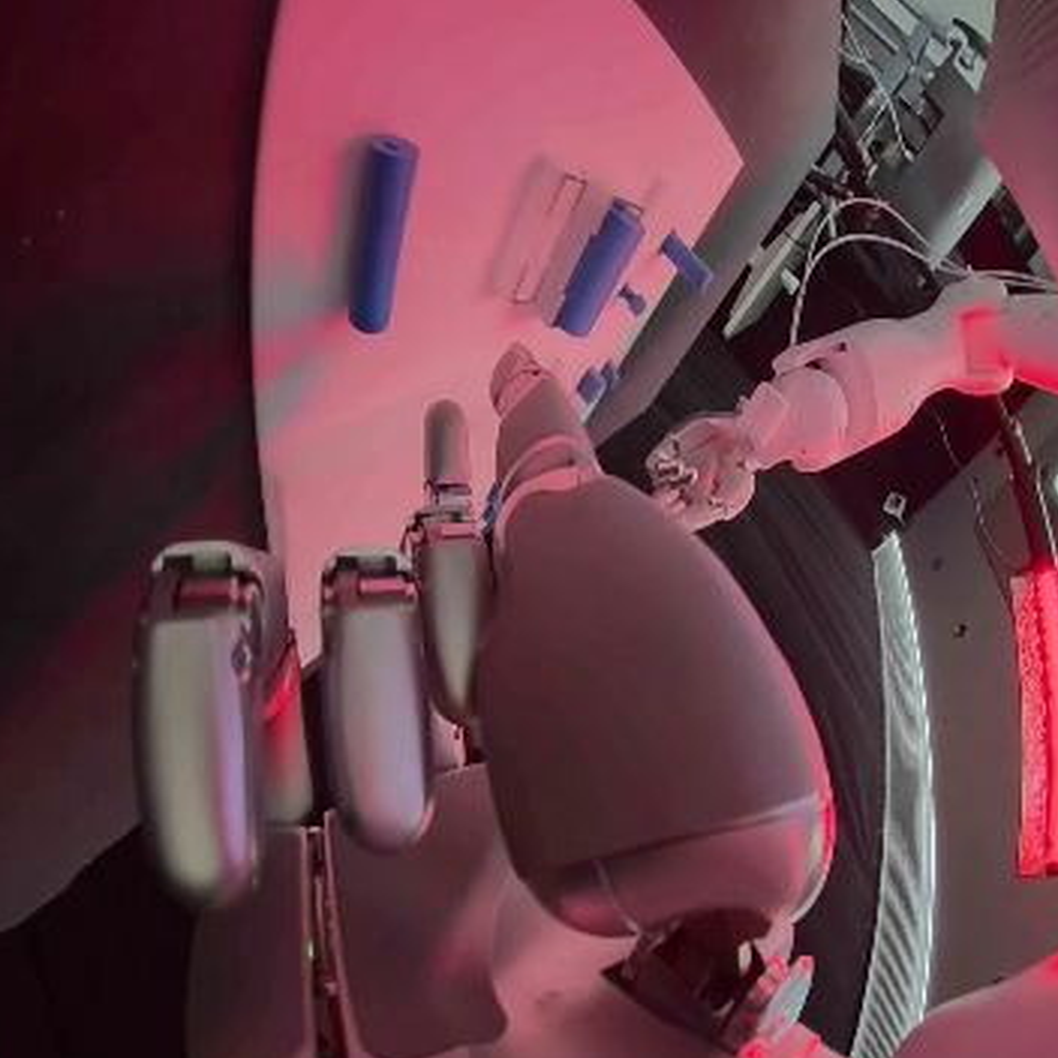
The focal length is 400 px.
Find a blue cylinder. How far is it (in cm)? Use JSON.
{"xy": [389, 169], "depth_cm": 8.7}
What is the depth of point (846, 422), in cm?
32.5
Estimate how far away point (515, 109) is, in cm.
11.4
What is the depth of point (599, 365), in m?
0.375
